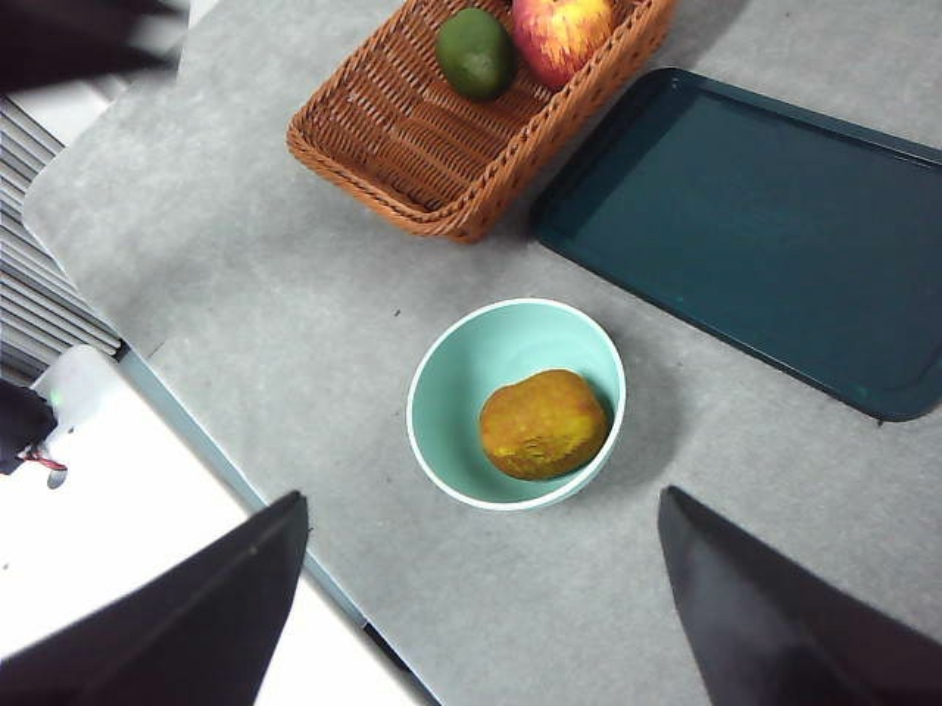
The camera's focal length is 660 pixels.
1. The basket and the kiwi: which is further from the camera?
basket
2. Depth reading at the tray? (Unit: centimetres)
40.7
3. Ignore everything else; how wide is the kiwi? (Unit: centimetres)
6.8
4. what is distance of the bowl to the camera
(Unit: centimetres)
38.9
